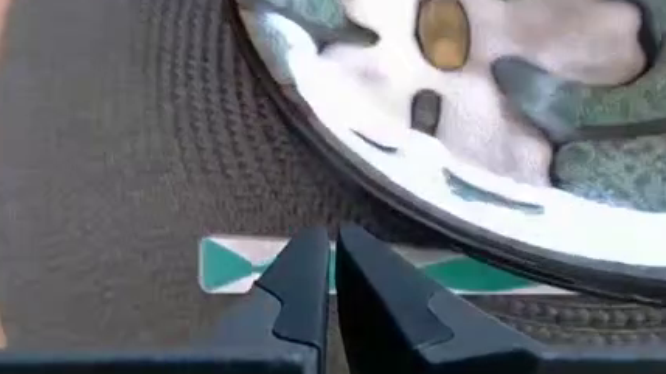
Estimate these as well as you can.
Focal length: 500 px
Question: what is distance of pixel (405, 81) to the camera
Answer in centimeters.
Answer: 13.2 cm

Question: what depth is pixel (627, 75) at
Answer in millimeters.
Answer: 128 mm

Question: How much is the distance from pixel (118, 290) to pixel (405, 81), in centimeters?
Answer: 10.0 cm

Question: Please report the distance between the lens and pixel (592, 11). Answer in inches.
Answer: 5.2 in

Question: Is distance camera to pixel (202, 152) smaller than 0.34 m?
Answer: yes

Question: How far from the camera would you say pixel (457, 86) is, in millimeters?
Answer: 131 mm

